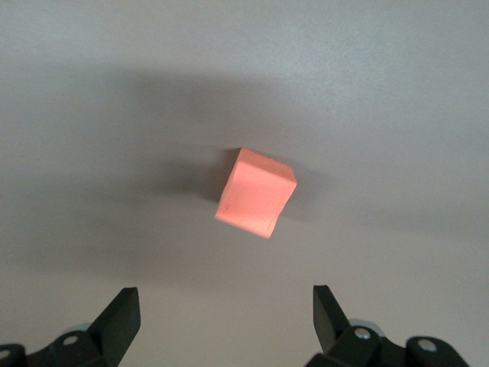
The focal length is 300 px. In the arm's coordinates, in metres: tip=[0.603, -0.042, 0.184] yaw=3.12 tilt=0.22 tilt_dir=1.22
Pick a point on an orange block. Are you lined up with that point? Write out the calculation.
Orange block: pixel (256, 193)
Going straight down, the gripper lands at: (243, 202)
Offset right in the picture: about 0.013 m
Offset up in the picture: about 0.009 m
Picture right, in the arm's axes = (cos(yaw), sin(yaw)) = (cos(3.12), sin(3.12)) = (-1.000, 0.022)
Picture up, in the arm's axes = (-sin(yaw), cos(yaw)) = (-0.022, -1.000)
Move = offset right * picture right + offset up * picture up = 0.013 * (-1.000, 0.022) + 0.009 * (-0.022, -1.000) = (-0.013, -0.009) m
Goal = tip + move = (0.603, -0.042) + (-0.013, -0.009) = (0.590, -0.051) m
Length of the move = sqrt((-0.013)^2 + (-0.009)^2) = 0.016 m
Lined up (within 0.02 m)? 0.016 < 0.02, so yes
